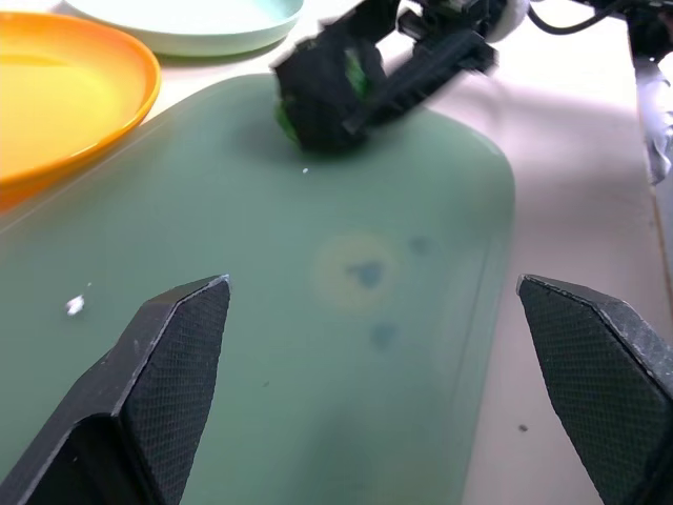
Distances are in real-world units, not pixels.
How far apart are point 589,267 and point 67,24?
0.36 m

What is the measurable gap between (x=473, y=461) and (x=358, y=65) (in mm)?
184

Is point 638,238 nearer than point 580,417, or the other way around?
point 580,417

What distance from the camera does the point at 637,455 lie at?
6.3 cm

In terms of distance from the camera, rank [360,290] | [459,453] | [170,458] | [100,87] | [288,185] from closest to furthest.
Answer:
[170,458], [459,453], [360,290], [288,185], [100,87]

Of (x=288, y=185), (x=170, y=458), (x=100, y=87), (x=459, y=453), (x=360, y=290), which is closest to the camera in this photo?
(x=170, y=458)

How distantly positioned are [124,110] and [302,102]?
0.12 m

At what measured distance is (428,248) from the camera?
0.637 feet

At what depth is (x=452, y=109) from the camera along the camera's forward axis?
0.29 meters

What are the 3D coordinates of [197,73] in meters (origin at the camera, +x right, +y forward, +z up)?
(-0.100, 0.294, 0.130)

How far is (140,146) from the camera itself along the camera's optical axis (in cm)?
22.6

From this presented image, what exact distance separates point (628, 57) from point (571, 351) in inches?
18.04

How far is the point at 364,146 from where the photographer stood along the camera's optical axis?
24.4 centimetres

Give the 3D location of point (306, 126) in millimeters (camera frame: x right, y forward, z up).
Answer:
(-16, 217, 67)

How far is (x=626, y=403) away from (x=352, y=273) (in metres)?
0.12

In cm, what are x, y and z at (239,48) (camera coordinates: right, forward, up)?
(-7.3, 30.8, 15.4)

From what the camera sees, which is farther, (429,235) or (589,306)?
(429,235)

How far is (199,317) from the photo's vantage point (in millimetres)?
83

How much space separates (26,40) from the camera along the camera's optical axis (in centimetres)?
28.4

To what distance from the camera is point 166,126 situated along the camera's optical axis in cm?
24.1

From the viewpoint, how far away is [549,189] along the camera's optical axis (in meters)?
0.24

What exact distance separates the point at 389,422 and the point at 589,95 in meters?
0.33

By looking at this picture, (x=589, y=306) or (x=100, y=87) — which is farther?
(x=100, y=87)
